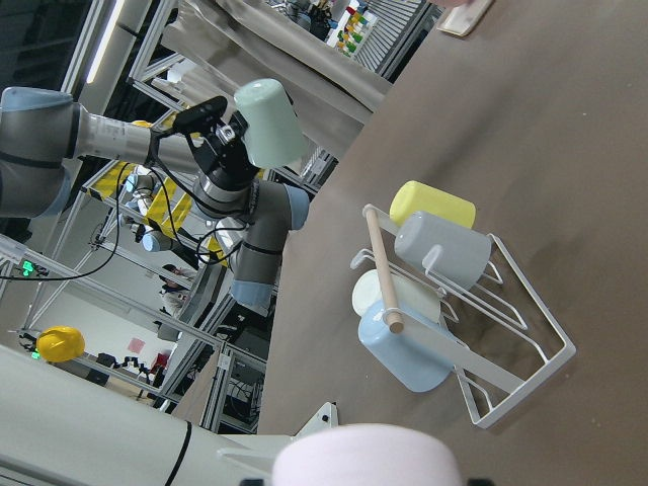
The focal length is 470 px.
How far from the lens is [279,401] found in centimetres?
104.7

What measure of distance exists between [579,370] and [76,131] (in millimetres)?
852

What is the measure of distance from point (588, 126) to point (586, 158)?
0.057 meters

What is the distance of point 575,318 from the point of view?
1.514ft

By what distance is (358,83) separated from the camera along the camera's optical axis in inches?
80.51

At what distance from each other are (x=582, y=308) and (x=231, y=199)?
0.554 meters

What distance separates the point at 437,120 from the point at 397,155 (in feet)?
0.493

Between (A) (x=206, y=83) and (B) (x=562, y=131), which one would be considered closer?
(B) (x=562, y=131)

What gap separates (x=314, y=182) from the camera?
2375mm

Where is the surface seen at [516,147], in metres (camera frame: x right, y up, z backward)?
(0.292, 0.143, -0.713)

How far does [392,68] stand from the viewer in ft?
6.957

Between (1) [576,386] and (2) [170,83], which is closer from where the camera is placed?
(1) [576,386]

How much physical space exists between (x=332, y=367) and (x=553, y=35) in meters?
0.702

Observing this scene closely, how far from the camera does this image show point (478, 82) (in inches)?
37.89

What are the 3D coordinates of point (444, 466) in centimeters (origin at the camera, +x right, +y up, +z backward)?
(3.8, -7.2, -15.0)

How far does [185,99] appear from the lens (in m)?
2.435

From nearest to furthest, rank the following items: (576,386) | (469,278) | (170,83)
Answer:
(576,386) < (469,278) < (170,83)

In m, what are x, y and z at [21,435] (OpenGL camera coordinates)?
(-0.390, -0.250, -0.599)

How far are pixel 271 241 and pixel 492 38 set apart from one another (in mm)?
650

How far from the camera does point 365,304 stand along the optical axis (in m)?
0.521

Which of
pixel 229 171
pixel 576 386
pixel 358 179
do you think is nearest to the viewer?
pixel 576 386

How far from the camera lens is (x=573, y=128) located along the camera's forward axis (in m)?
0.615

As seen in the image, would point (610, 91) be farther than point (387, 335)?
Yes
